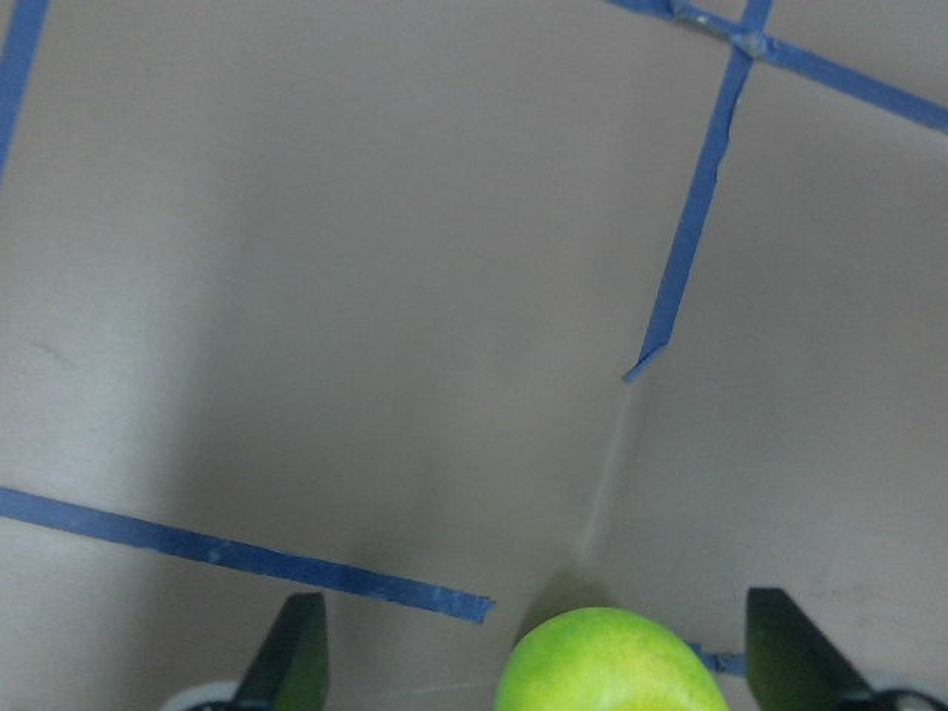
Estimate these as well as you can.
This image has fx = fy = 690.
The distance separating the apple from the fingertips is 6.9 cm.
